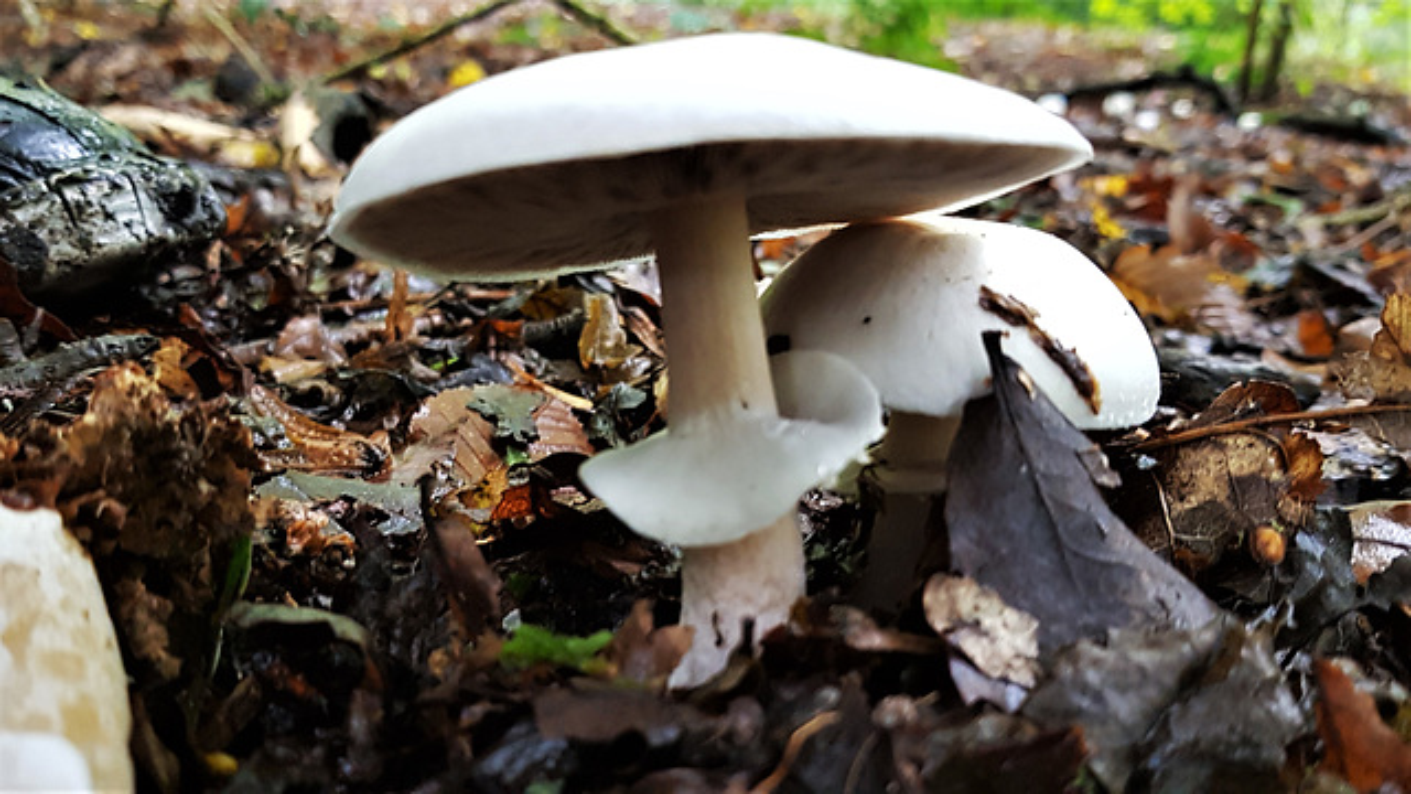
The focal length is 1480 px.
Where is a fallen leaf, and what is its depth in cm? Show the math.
Location: (1050, 521)
Edges: (966, 404), (1129, 625)
Apparent size = √((1129 - 966)² + (625 - 404)²) = 275 px
True size ≈ 4.1 cm
Distance from the camera = focal length · true size / apparent size = 1480 · 4.1 / 275 = 22.1 cm
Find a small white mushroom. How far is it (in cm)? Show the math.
Location: (702, 219)
Edges: (338, 199), (1079, 159)
Apparent size = √((1079 - 338)² + (199 - 159)²) = 742 px
True size ≈ 10.8 cm
Distance from the camera = focal length · true size / apparent size = 1480 · 10.8 / 742 = 21.5 cm
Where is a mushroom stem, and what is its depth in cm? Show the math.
Location: (706, 391)
Edges: (702, 201), (724, 664)
Apparent size = √((724 - 702)² + (664 - 201)²) = 464 px
True size ≈ 7.1 cm
Distance from the camera = focal length · true size / apparent size = 1480 · 7.1 / 464 = 22.6 cm
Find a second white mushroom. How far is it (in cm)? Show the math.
Location: (940, 345)
Edges: (777, 345), (1138, 318)
Apparent size = √((1138 - 777)² + (345 - 318)²) = 362 px
True size ≈ 5.7 cm
Distance from the camera = focal length · true size / apparent size = 1480 · 5.7 / 362 = 23.3 cm
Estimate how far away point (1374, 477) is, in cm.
31.6
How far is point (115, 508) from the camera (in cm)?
20.9
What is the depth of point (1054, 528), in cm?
21.9
